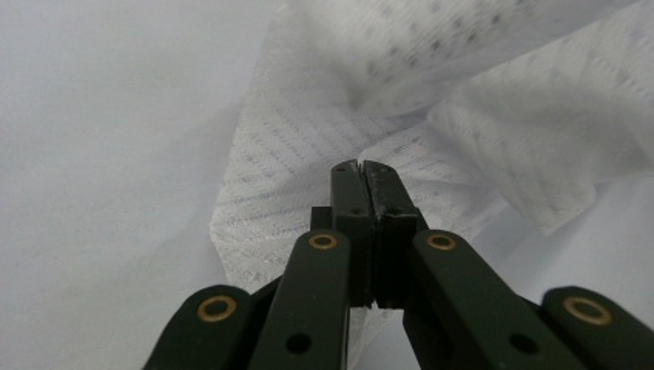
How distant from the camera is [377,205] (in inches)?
3.39

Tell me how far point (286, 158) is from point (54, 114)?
8.0 cm

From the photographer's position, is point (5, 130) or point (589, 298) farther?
point (5, 130)

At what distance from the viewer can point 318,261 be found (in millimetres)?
67

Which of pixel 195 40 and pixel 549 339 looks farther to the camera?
pixel 195 40

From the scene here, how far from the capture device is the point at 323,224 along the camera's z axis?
90 mm

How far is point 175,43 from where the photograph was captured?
128mm

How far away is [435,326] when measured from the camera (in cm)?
6.7

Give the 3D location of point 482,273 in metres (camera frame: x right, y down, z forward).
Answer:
(0.029, 0.017, 0.063)

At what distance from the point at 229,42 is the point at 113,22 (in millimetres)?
44

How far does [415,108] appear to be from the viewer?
0.430ft

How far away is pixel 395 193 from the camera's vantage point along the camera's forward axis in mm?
90

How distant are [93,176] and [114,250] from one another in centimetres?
2.6

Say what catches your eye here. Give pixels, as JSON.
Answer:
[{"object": "mesh", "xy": [295, 154]}]

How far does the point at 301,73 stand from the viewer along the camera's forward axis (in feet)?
0.43

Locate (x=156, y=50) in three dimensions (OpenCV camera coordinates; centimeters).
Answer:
(-6.5, -5.1, 12.6)

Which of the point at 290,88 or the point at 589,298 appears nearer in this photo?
the point at 589,298
